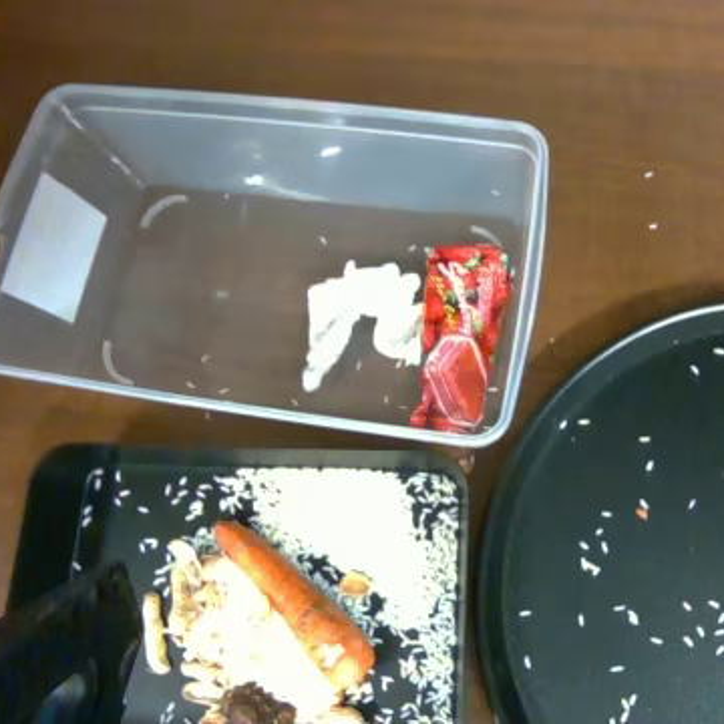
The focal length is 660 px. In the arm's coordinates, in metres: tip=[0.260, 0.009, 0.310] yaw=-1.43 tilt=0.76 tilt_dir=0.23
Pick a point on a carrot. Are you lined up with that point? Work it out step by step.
Carrot: pixel (294, 604)
Spot straight below the gripper: (501, 572)
Gap right in the picture ≈ -0.120 m
Gap up in the picture ≈ -0.019 m
Picture right, in the arm's axes = (cos(yaw), sin(yaw)) = (cos(-1.43), sin(-1.43)) = (0.140, -0.990)
Picture up, in the arm's axes = (-sin(yaw), cos(yaw)) = (0.990, 0.140)
Move = gap right · picture right + gap up · picture up = -0.120 · (0.140, -0.990) + (-0.019) · (0.990, 0.140) = (-0.036, 0.116) m
New position = tip + move = (0.260, 0.009) + (-0.036, 0.116) = (0.224, 0.125) m
Length of the move = √((-0.036)² + 0.116²) = 0.121 m
Lined up (within 0.02 m)? 0.121 ≥ 0.02, so no
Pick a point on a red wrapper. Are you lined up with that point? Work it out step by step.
Red wrapper: pixel (463, 332)
Spot straight below the gripper: (501, 572)
Gap right in the picture ≈ -0.023 m
Gap up in the picture ≈ 0.148 m
Picture right, in the arm's axes = (cos(yaw), sin(yaw)) = (cos(-1.43), sin(-1.43)) = (0.140, -0.990)
Picture up, in the arm's axes = (-sin(yaw), cos(yaw)) = (0.990, 0.140)
Move = gap right · picture right + gap up · picture up = -0.023 · (0.140, -0.990) + 0.148 · (0.990, 0.140) = (0.143, 0.043) m
New position = tip + move = (0.260, 0.009) + (0.143, 0.043) = (0.403, 0.052) m
Length of the move = √(0.143² + 0.043²) = 0.149 m
Lined up (within 0.02 m)? 0.149 ≥ 0.02, so no
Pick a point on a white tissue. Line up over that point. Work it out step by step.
White tissue: pixel (363, 294)
Spot straight below the gripper: (501, 572)
Gap right in the picture ≈ -0.094 m
Gap up in the picture ≈ 0.182 m
Picture right, in the arm's axes = (cos(yaw), sin(yaw)) = (cos(-1.43), sin(-1.43)) = (0.140, -0.990)
Picture up, in the arm's axes = (-sin(yaw), cos(yaw)) = (0.990, 0.140)
Move = gap right · picture right + gap up · picture up = -0.094 · (0.140, -0.990) + 0.182 · (0.990, 0.140) = (0.167, 0.119) m
New position = tip + move = (0.260, 0.009) + (0.167, 0.119) = (0.427, 0.128) m
Length of the move = √(0.167² + 0.119²) = 0.205 m
Lined up to begin with (within 0.02 m)? 0.205 ≥ 0.02, so no
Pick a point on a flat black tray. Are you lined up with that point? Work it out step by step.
Flat black tray: pixel (77, 503)
Spot straight below the gripper: (501, 572)
Gap right in the picture ≈ -0.276 m
Gap up in the picture ≈ 0.039 m
Picture right, in the arm's axes = (cos(yaw), sin(yaw)) = (cos(-1.43), sin(-1.43)) = (0.140, -0.990)
Picture up, in the arm's axes = (-sin(yaw), cos(yaw)) = (0.990, 0.140)
Move = gap right · picture right + gap up · picture up = -0.276 · (0.140, -0.990) + 0.039 · (0.990, 0.140) = (0.000, 0.279) m
New position = tip + move = (0.260, 0.009) + (0.000, 0.279) = (0.260, 0.288) m
Length of the move = √(0.000² + 0.279²) = 0.279 m
Lined up (within 0.02 m)? 0.279 ≥ 0.02, so no
